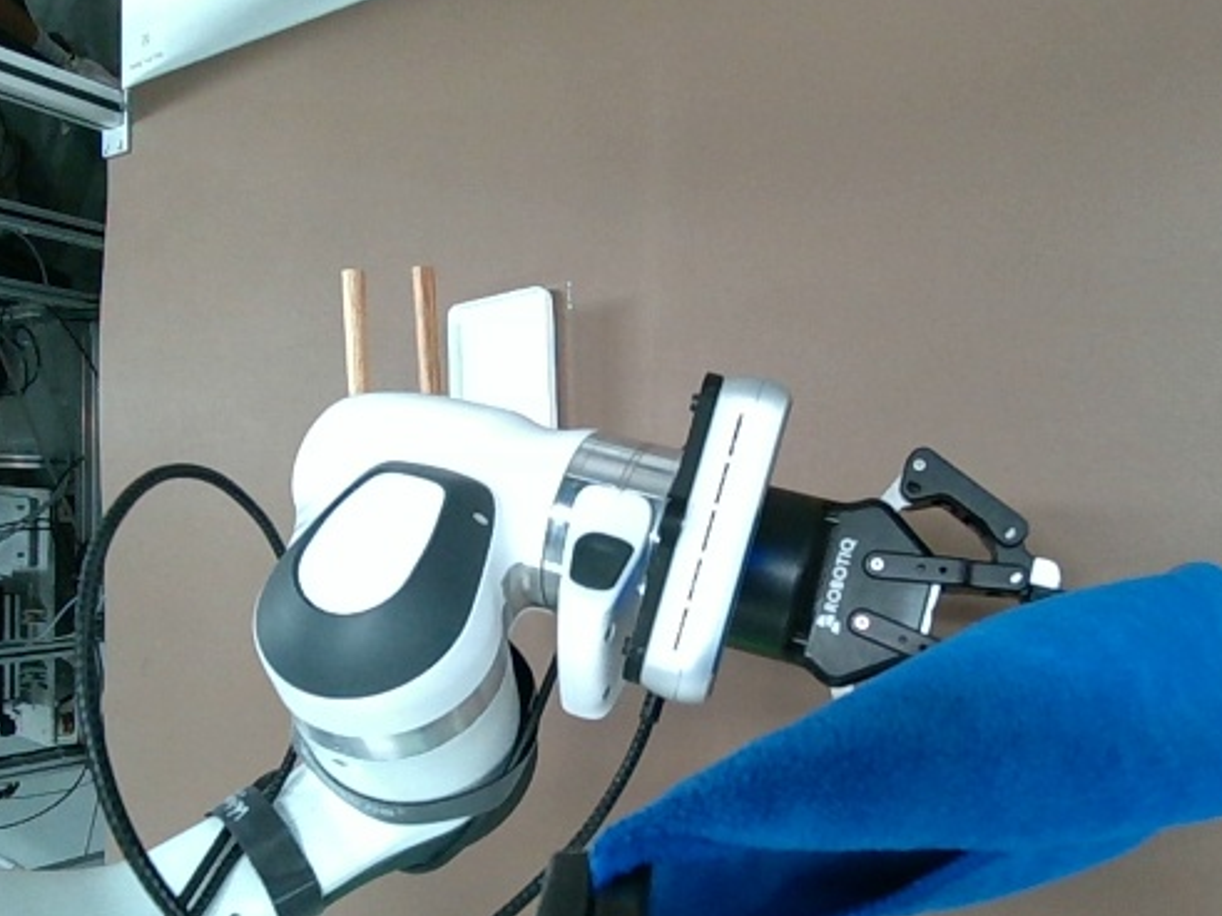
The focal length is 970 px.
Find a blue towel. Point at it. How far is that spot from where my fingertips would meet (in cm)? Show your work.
Where the fingertips would meet: at (604, 912), depth: about 16.4 cm
Blue towel: at (1101, 718), depth: about 20.6 cm
Forward = object depth - fingertip depth = 20.6 - 16.4 = 4.2 cm
Right of the fingertips: about 10.4 cm
Down from the fingertips: about -2.6 cm
Distance = sqrt(forward^2 + right^2 + down^2) = sqrt(4.2^2 + 10.4^2 + (-2.6)^2) = 11.5 cm
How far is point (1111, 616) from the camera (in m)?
0.235
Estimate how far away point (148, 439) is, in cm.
110.5
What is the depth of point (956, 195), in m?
0.577
